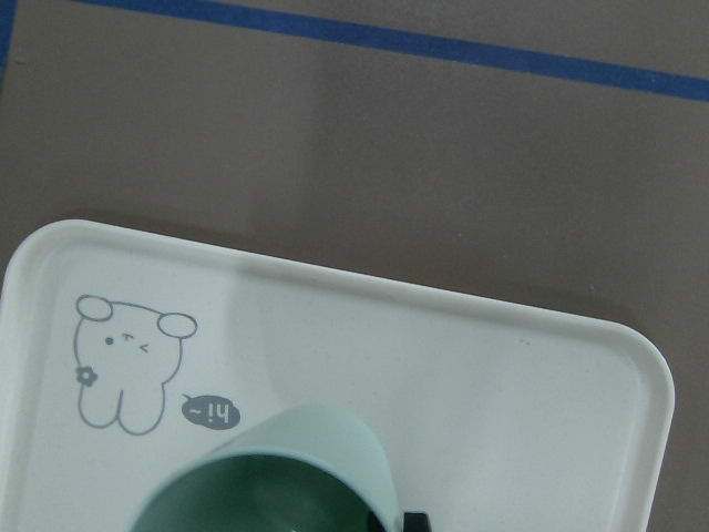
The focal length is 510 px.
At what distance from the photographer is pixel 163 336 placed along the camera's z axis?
24.5 centimetres

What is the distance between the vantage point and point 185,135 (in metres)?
0.244

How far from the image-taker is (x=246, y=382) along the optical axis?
244 millimetres

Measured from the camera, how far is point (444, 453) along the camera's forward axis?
241 millimetres

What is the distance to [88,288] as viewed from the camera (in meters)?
0.246

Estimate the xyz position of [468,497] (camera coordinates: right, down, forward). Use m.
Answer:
(0.053, 0.110, 0.241)

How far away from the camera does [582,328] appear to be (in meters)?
0.232

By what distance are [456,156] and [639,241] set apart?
0.093 meters

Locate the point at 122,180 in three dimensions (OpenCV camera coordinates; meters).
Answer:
(-0.112, -0.041, 0.246)

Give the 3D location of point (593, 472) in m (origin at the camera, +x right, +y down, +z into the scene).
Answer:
(0.111, 0.097, 0.238)

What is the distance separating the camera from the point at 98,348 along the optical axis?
247mm

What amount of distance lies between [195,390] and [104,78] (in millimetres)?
156

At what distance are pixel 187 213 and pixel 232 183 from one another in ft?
0.085

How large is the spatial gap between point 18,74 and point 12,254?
0.087m

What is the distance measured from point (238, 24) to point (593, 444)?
258mm

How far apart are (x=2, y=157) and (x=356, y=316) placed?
189mm

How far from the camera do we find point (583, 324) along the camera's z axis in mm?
232

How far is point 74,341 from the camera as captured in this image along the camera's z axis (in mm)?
247
